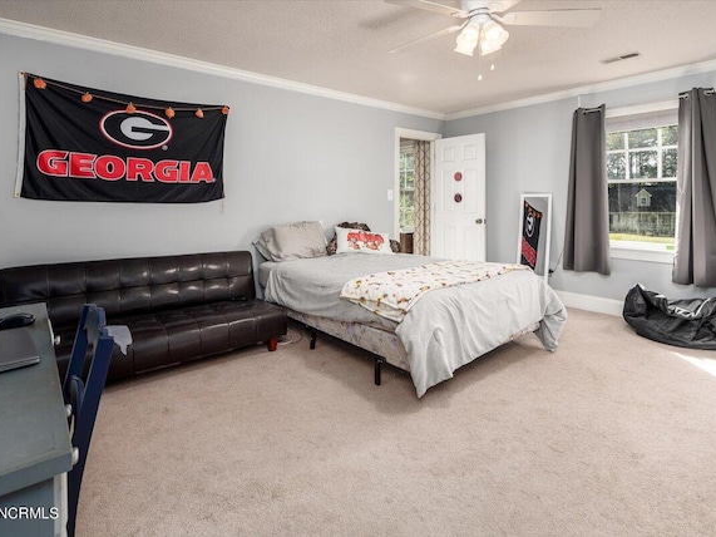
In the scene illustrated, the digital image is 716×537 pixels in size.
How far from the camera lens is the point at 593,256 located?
4.66 m

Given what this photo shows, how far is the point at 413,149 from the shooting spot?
6.98m

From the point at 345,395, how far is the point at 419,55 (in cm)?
286

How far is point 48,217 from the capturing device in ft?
10.2

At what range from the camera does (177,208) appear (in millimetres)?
3705

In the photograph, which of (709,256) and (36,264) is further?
(709,256)

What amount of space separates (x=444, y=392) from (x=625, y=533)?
1258 millimetres

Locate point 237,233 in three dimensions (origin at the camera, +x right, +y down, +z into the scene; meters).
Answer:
(-1.20, -0.34, 4.11)

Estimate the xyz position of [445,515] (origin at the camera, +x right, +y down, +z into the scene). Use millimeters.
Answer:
(344, 969, 1649)

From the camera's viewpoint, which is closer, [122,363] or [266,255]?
[122,363]

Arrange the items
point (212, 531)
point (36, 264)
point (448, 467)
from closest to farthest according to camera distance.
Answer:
point (212, 531)
point (448, 467)
point (36, 264)

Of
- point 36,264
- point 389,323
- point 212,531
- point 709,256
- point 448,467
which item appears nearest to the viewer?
point 212,531

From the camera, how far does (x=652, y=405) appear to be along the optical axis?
8.30 feet

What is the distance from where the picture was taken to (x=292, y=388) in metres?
2.79

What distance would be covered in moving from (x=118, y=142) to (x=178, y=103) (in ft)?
2.07

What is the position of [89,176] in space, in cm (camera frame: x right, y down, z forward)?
(-210, -72, 321)

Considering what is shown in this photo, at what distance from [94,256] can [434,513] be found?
314 centimetres

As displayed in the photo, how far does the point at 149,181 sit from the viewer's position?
11.5 feet

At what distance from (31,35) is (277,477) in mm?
3472

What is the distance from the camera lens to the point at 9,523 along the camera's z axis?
2.12ft

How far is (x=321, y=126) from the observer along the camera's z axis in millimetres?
4671

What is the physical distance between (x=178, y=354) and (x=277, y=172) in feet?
7.26
